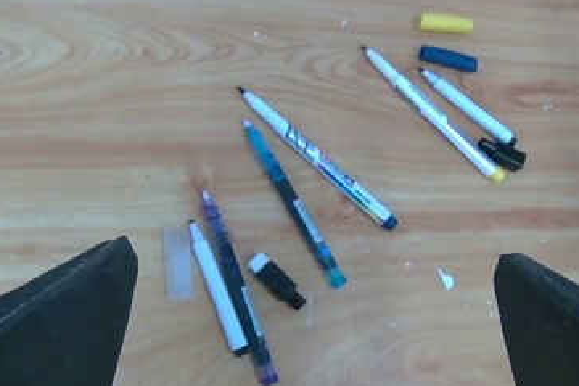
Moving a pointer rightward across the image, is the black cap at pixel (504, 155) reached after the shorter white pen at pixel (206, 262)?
Yes.

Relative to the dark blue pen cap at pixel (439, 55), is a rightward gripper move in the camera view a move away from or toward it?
Toward.

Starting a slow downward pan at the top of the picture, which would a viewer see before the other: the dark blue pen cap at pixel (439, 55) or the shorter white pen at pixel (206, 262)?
The dark blue pen cap.

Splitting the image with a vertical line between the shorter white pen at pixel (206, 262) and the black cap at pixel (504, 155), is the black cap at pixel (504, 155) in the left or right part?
Right.

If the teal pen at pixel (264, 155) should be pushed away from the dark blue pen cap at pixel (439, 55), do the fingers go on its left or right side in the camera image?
Right.

